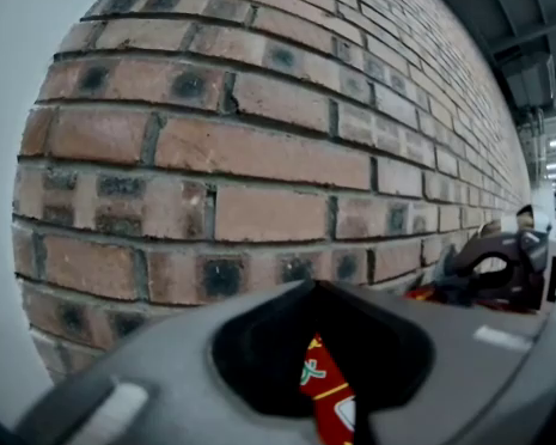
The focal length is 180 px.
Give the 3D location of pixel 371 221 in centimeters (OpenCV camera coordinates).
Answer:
(11.6, 0.2, 20.8)

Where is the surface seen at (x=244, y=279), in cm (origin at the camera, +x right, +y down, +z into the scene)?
(-3.2, 5.3, 17.1)

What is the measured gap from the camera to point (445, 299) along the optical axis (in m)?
0.17

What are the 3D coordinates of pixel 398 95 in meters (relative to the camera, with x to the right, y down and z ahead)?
(0.197, -0.210, 0.211)

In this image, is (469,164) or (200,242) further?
(469,164)

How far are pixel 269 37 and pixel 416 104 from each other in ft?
0.93

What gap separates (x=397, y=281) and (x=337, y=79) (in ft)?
0.98

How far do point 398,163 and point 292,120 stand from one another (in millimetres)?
172

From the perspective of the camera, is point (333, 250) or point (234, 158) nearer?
point (234, 158)

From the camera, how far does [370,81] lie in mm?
193

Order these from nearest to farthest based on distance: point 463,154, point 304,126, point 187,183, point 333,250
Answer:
point 187,183 → point 304,126 → point 333,250 → point 463,154

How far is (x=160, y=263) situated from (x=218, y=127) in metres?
0.13

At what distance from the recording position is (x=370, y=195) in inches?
8.06

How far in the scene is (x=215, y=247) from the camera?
0.16 m

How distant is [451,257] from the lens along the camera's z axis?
0.20 metres

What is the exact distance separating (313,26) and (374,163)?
0.715 feet

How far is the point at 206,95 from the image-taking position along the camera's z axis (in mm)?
143

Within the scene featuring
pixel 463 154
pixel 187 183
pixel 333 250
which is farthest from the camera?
pixel 463 154

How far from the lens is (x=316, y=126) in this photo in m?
0.18

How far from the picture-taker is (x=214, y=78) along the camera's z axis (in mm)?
142

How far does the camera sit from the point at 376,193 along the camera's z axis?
0.21 m

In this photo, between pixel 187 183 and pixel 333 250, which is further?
pixel 333 250

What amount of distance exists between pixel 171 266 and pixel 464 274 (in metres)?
0.33
